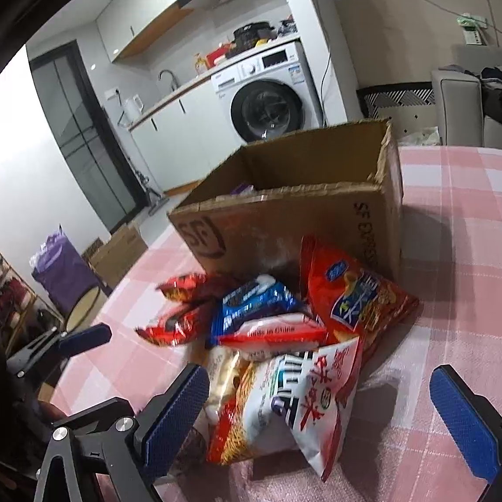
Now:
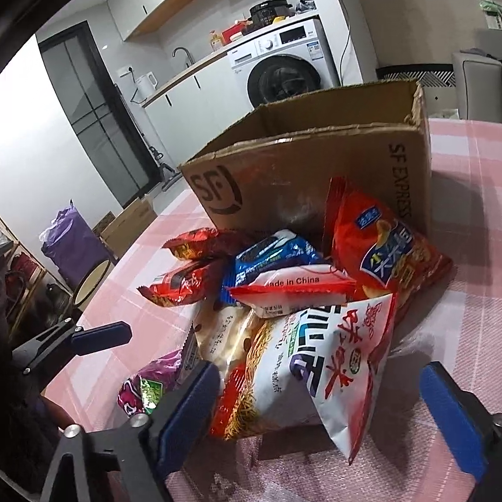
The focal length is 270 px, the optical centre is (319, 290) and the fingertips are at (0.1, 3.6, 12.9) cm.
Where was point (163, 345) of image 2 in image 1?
[160, 380]
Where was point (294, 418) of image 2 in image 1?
[278, 446]
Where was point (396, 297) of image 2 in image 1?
[363, 340]
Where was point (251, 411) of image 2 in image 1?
[242, 440]
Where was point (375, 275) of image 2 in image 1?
[344, 321]
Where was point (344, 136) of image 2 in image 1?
[314, 196]
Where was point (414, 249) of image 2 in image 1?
[379, 294]
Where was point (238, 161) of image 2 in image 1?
[221, 214]
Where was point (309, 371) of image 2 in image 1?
[286, 409]
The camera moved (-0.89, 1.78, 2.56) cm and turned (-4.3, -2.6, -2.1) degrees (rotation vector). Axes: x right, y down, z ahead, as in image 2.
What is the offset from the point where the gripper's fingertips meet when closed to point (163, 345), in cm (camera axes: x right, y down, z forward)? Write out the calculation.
Match in image 1: (160, 380)
Lens distortion: too large to triangulate
Estimated depth: about 22.6 cm
Right of the camera: about -15.2 cm
Down from the camera: about 5.4 cm
Offset = (right, down, depth) - fingertips = (-15.2, 5.4, 22.6) - (0.1, 3.6, 12.9) = (-15.3, 1.8, 9.7) cm
If I closed now, would that point be between the fingertips? no
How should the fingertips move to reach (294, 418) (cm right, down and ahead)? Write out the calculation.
Match in image 1: (278, 446)
Lens distortion: too large to triangulate
Estimated depth: about 12.4 cm
Right of the camera: about -1.2 cm
Down from the camera: about 6.4 cm
Offset = (right, down, depth) - fingertips = (-1.2, 6.4, 12.4) - (0.1, 3.6, 12.9) = (-1.3, 2.8, -0.5) cm
If I closed now, would that point be between the fingertips? no
